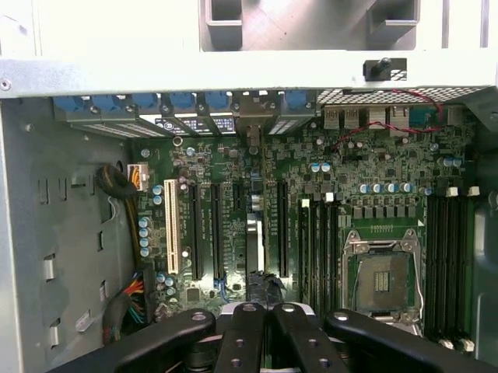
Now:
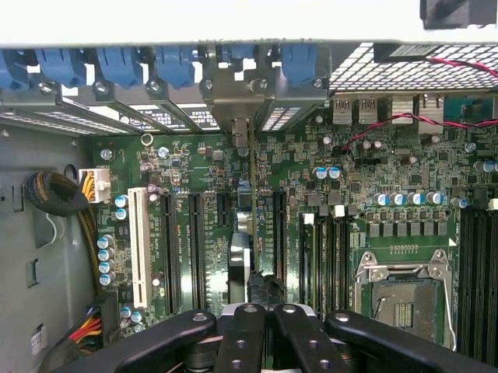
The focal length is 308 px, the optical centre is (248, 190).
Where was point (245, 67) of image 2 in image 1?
[260, 94]
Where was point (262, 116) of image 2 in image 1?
[270, 125]
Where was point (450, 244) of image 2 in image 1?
[419, 224]
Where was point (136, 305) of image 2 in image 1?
[170, 272]
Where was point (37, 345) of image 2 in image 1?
[103, 295]
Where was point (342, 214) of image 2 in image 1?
[332, 200]
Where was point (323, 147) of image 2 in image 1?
[316, 147]
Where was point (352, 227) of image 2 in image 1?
[340, 210]
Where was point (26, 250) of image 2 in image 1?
[96, 224]
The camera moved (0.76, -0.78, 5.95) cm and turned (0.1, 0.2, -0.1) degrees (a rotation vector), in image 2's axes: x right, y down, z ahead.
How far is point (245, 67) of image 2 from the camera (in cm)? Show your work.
Match in image 1: (260, 94)
Lens distortion: small
Corrected for the turn = (260, 94) rotated by (-0.1, -0.2, 0.1) degrees = (259, 95)
Parallax in y = 95 - 67 = 28 px
Pixels from centre = 95 - 190 = -95 px
Depth = (focal length · move down - pixels from centre · move ahead) / parallax = (308 · (-0.78) - (-95) · 5.95) / 28 = (-240.24 - (-565.25)) / 28 = 325.01 / 28 = 11.6 cm
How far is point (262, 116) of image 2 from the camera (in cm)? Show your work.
Match in image 1: (270, 125)
Lens distortion: small
Corrected for the turn = (270, 125) rotated by (-0.1, -0.2, 0.1) degrees = (269, 126)
Parallax in y = 126 - 116 = 10 px
Pixels from centre = 126 - 190 = -64 px
Depth = (focal length · move down - pixels from centre · move ahead) / parallax = (308 · (-0.78) - (-64) · 5.95) / 10 = (-240.24 - (-380.8)) / 10 = 140.56 / 10 = 14.1 cm
